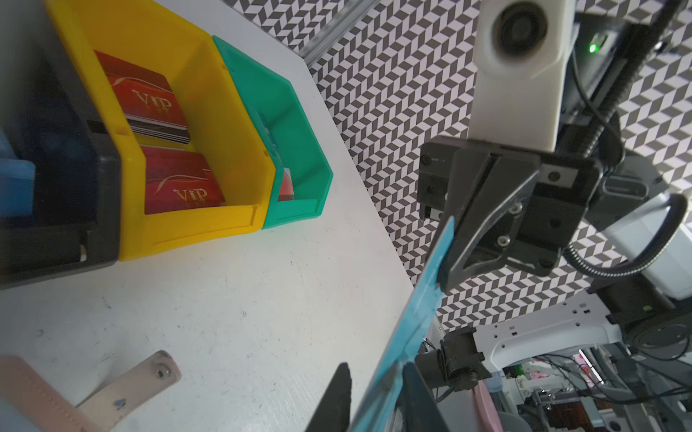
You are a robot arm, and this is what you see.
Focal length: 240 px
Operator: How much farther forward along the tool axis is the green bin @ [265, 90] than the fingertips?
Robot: about 31.7 cm
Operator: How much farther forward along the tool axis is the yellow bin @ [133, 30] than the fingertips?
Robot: about 18.6 cm
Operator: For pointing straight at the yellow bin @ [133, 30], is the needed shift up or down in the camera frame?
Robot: up
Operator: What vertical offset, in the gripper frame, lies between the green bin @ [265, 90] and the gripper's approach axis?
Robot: up by 10.0 cm
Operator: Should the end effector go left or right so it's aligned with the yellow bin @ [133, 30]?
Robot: left
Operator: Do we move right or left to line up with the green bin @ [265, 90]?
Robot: left
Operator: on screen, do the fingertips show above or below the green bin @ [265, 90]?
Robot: below
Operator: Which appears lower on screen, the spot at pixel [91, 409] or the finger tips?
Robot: the spot at pixel [91, 409]
